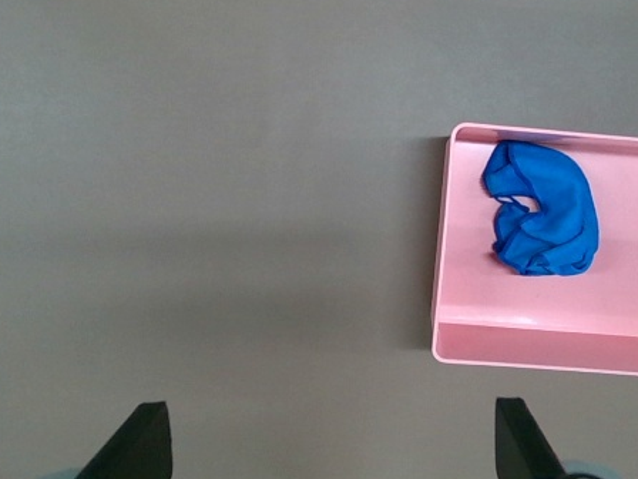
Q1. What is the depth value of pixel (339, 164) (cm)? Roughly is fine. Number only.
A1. 64

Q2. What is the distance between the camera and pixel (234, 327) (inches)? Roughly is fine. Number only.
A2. 27

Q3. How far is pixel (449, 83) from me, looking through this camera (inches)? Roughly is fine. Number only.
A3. 24

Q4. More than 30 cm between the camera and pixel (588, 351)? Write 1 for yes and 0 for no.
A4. 1

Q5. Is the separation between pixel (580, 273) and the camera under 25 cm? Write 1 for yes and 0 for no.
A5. 0

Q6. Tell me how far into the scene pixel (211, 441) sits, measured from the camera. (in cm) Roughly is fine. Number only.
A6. 72

